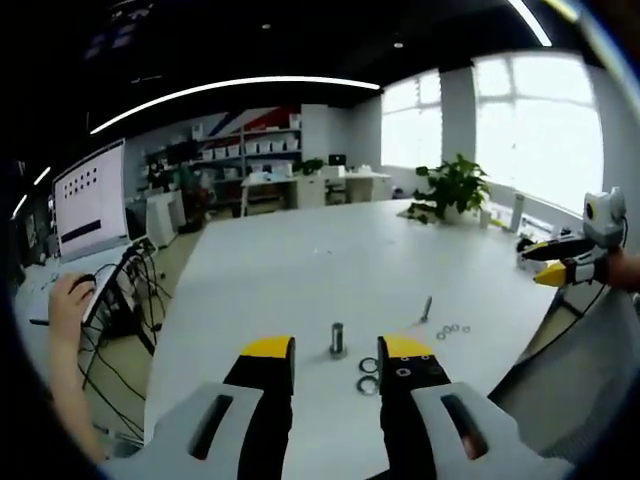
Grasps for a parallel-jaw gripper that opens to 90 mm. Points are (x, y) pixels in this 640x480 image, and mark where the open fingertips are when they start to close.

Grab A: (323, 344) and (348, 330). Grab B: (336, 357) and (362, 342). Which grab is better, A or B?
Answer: A

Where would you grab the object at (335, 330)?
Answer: [[319, 339], [355, 337]]

